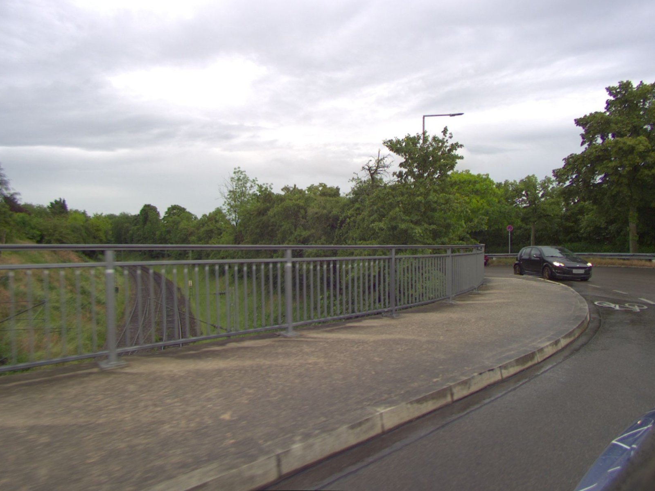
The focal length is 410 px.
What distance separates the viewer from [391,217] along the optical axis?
15.8 meters

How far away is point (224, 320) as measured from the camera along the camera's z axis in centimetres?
3956

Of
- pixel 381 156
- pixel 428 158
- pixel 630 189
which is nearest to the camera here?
pixel 428 158

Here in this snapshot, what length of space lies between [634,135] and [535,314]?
73.0 feet

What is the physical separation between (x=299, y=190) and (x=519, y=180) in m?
17.6

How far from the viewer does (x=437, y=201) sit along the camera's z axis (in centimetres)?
1657

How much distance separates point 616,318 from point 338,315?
12.0m

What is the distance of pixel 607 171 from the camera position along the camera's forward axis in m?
24.6

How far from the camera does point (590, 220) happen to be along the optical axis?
31402mm

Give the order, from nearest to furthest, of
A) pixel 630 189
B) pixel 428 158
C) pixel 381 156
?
pixel 428 158, pixel 381 156, pixel 630 189

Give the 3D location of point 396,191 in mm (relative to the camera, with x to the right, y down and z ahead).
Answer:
(2676, -2048, 16124)

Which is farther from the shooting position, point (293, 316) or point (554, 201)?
point (554, 201)

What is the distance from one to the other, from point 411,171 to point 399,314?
578 centimetres

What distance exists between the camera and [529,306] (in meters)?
8.72

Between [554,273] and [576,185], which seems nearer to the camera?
[554,273]

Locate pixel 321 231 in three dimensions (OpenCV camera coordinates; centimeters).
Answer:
(-35, -73, 2261)

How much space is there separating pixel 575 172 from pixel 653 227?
6.40 metres

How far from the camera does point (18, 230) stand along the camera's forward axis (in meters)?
55.9

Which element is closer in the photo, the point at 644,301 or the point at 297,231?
the point at 644,301

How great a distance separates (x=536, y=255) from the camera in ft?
61.3

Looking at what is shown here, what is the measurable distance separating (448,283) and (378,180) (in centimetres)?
1473

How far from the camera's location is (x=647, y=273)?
1984 cm

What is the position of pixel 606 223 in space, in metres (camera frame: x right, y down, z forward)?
(19.90, -1.53, 30.64)
